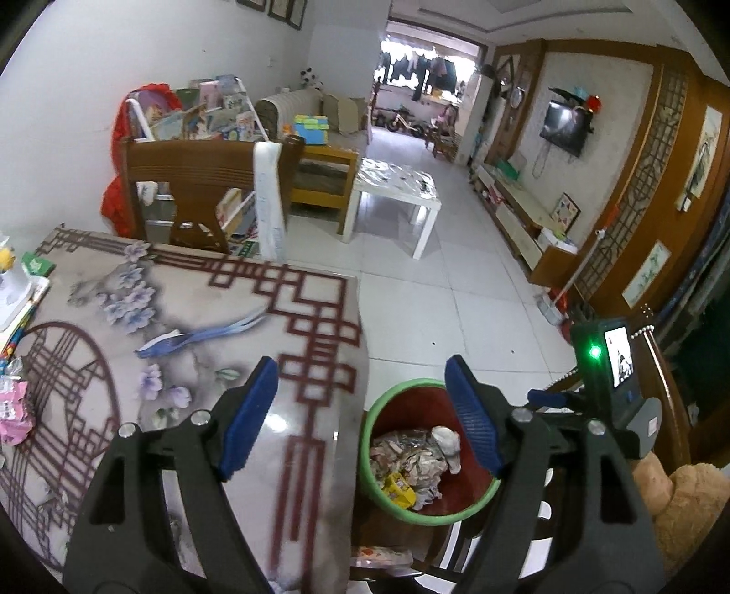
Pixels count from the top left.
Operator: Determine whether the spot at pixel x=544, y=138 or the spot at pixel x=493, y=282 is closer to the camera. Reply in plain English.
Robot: Pretty sure it's the spot at pixel x=493, y=282.
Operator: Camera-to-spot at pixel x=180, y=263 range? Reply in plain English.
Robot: Roughly 1.4 ft.
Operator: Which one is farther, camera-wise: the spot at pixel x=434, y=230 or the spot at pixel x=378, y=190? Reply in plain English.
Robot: The more distant is the spot at pixel x=434, y=230.
